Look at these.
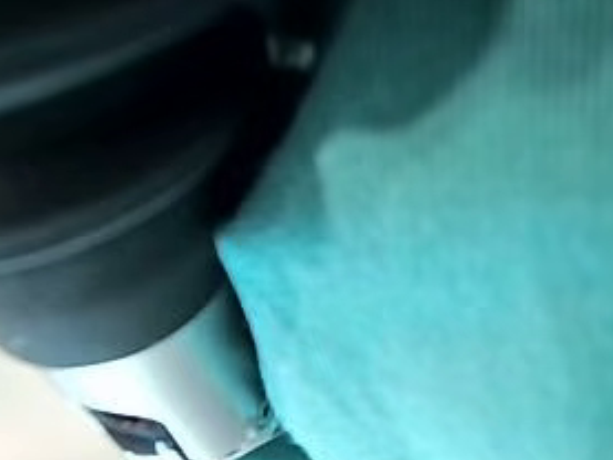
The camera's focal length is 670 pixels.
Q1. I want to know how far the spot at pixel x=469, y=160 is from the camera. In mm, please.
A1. 82 mm

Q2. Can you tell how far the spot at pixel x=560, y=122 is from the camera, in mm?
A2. 76 mm

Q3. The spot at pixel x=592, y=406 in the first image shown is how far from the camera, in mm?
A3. 79 mm

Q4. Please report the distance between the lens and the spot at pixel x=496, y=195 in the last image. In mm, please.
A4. 81 mm

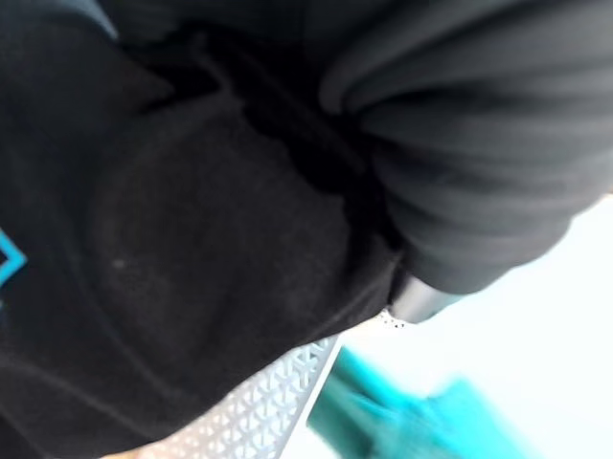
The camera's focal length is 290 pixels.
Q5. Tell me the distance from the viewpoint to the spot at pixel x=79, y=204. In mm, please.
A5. 76 mm

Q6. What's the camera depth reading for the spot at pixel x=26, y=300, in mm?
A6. 77 mm

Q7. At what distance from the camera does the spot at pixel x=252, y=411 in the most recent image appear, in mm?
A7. 119 mm

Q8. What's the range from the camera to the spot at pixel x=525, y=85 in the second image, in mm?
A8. 43 mm

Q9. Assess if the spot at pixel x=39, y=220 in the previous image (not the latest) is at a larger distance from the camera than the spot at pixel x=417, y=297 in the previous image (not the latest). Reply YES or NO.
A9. NO

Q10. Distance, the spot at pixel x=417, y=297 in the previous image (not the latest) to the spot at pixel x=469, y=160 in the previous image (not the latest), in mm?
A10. 20 mm

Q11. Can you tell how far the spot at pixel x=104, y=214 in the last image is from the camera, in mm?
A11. 74 mm

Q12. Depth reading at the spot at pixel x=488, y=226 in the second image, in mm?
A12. 60 mm

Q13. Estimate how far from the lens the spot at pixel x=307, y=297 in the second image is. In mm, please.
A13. 72 mm

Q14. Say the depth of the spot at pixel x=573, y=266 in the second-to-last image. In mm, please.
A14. 76 mm

